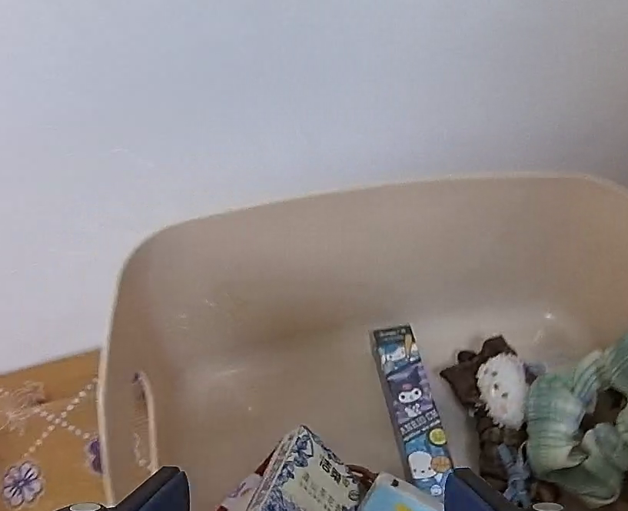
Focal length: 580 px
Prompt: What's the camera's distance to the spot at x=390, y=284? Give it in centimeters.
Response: 33.7 cm.

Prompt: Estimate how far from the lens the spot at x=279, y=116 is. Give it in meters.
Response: 0.299 m.

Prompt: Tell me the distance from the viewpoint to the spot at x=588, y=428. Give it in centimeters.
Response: 25.4 cm.

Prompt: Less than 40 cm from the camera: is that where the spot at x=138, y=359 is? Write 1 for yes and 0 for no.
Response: 1

